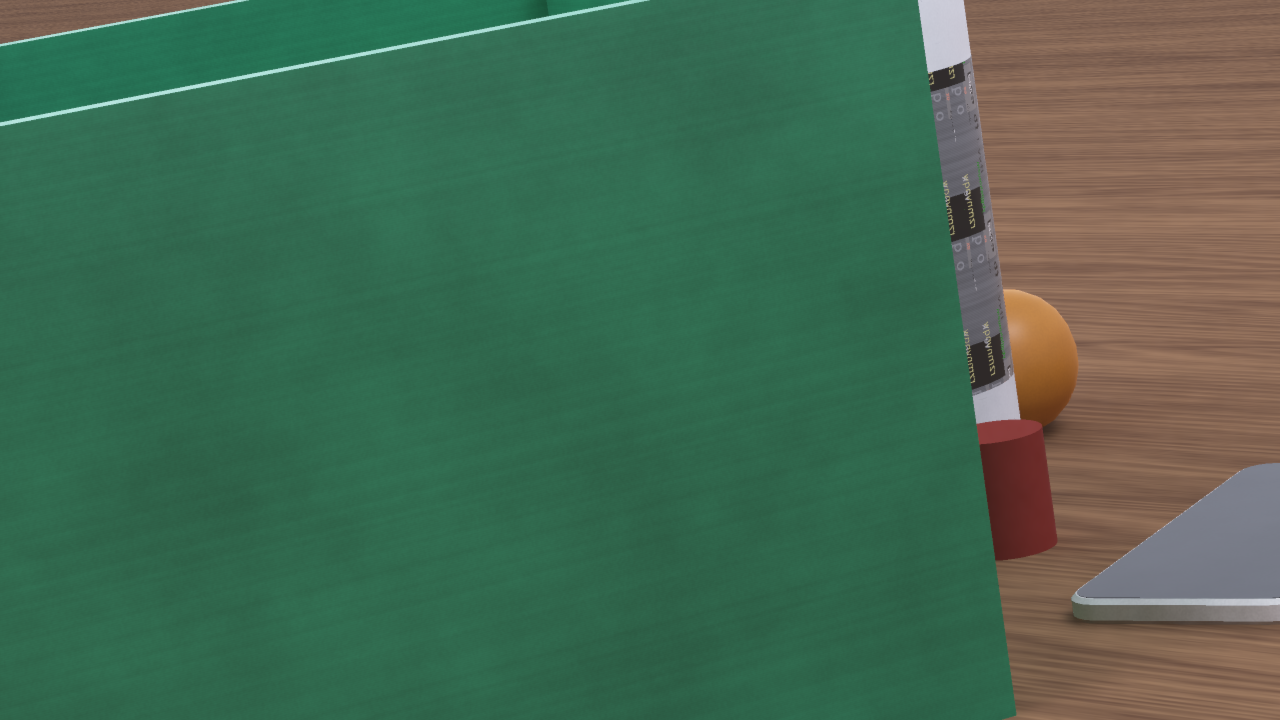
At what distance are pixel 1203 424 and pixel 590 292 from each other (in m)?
0.447

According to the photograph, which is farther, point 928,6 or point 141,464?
point 928,6

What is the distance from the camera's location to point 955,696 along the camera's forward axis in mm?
1020

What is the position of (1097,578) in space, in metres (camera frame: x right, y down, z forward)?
(0.143, 0.068, 1.127)

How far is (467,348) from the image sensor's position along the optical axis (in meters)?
0.949

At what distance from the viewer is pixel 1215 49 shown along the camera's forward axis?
2.401 metres

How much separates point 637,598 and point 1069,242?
82.9 cm

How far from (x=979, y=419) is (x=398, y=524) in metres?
0.372

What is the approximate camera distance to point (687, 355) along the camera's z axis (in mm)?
975

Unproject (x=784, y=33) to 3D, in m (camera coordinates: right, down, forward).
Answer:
(0.039, -0.088, 0.975)

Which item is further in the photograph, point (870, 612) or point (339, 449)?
point (870, 612)

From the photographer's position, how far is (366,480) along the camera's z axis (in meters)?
0.942

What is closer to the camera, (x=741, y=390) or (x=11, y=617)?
(x=11, y=617)

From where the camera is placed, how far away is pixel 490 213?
947mm

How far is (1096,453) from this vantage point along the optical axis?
1327mm

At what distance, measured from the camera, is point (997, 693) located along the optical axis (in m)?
1.025

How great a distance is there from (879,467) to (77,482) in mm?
227
